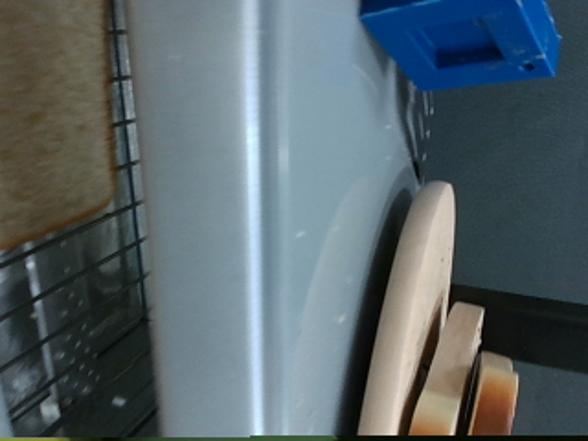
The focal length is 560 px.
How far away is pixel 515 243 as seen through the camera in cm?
41.8

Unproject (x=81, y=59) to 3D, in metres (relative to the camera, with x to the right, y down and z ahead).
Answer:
(-0.075, -0.053, 0.191)

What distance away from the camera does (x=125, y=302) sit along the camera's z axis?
32.1cm

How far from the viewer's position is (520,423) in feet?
1.468

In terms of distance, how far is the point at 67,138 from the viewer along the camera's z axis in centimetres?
18.9

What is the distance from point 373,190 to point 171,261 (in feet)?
0.303

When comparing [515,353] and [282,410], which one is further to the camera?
[515,353]

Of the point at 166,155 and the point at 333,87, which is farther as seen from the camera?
the point at 333,87

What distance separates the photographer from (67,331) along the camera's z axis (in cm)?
28.0

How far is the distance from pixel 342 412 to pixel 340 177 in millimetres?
82

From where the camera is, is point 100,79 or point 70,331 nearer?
point 100,79

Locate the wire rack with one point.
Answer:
[74,322]

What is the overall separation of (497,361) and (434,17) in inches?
5.38

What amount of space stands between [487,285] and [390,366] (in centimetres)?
28.4

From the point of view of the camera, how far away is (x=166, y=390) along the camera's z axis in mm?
125

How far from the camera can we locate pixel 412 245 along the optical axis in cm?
19.3

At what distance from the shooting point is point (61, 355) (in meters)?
0.278

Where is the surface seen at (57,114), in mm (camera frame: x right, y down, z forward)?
(-80, -34, 184)
